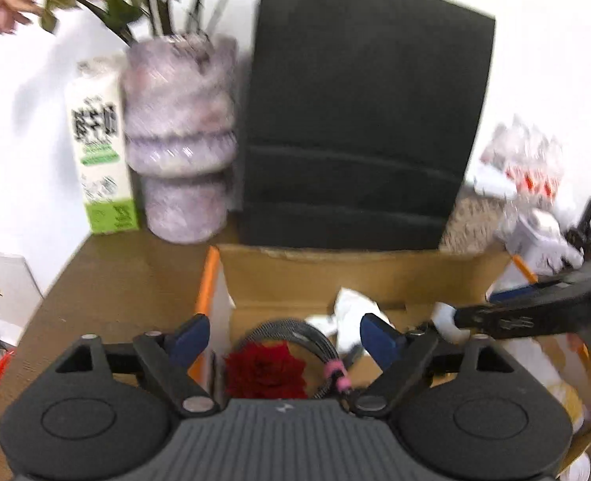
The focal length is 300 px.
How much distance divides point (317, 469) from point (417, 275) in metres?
0.258

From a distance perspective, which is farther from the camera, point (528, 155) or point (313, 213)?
point (528, 155)

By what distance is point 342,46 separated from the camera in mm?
232

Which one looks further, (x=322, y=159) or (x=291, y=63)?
(x=322, y=159)

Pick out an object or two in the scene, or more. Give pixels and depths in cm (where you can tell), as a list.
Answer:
- dark red flower [264,371]: 17.9 cm
- milk carton [99,150]: 28.3 cm
- crumpled white tissue [351,309]: 25.4 cm
- black paper bag [367,119]: 27.3 cm
- coiled grey cable [288,329]
- open cardboard box [308,273]: 25.5 cm

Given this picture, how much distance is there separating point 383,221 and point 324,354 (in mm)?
183

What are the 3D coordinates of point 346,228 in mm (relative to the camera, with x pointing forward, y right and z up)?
(341, 60, 15)

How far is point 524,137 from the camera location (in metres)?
0.350

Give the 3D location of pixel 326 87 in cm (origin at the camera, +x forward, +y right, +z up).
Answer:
(25.5, 3.0, 14.6)

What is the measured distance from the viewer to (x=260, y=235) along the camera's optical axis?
33.9cm

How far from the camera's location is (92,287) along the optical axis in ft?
0.865

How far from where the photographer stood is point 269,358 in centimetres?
18.7

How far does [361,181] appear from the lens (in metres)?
0.310

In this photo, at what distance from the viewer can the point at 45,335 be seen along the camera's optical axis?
0.656 ft

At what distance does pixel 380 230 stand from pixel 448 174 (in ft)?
0.352

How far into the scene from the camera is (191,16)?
19.9 cm

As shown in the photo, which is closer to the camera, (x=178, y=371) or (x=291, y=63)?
(x=178, y=371)

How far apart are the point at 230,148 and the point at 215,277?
0.152 m
